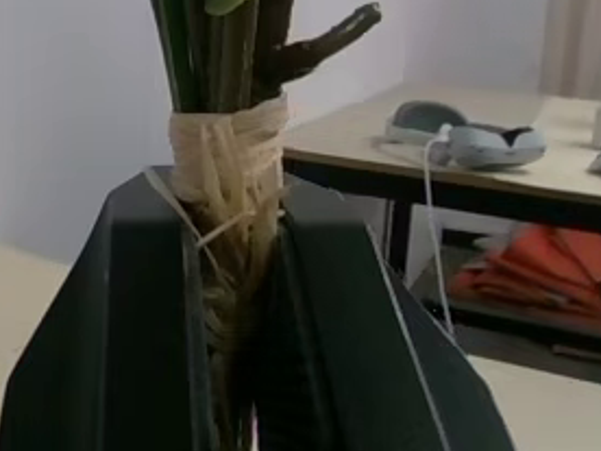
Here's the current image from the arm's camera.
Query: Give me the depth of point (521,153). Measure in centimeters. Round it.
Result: 118
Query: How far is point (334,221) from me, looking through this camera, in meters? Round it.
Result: 0.08
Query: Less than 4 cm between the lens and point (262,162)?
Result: no
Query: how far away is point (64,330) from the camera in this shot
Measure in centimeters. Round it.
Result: 7
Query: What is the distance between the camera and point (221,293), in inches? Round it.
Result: 3
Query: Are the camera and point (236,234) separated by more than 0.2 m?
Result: no
